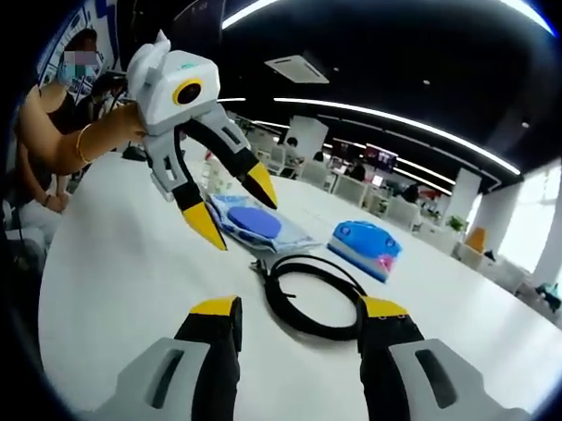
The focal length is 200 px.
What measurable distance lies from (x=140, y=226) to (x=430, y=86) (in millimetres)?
3559

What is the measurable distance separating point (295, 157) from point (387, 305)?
3.830m

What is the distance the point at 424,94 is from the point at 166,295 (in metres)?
3.775

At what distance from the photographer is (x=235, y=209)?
1.179ft

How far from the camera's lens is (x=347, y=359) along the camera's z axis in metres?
0.131

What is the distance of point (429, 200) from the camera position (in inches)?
156.91

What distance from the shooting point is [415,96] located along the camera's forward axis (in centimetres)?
240.5

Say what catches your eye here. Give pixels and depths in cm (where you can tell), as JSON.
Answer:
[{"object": "person", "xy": [64, 126]}, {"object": "blue pack", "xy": [363, 246], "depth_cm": 32.9}, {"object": "pouch", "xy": [255, 223], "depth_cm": 32.6}, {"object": "cable", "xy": [271, 302]}]

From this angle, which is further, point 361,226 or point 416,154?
point 416,154

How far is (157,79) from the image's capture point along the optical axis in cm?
10.5

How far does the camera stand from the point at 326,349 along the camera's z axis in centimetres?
14.0

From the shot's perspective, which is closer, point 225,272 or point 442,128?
point 225,272

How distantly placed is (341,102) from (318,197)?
3996 mm

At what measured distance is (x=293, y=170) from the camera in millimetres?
3724

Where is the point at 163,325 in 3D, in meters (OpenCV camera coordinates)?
(-0.092, 0.086, 0.112)

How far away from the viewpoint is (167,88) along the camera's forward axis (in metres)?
0.111

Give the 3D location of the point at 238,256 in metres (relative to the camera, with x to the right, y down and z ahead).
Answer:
(-0.055, 0.059, 0.246)

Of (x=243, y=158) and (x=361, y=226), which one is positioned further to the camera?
(x=361, y=226)
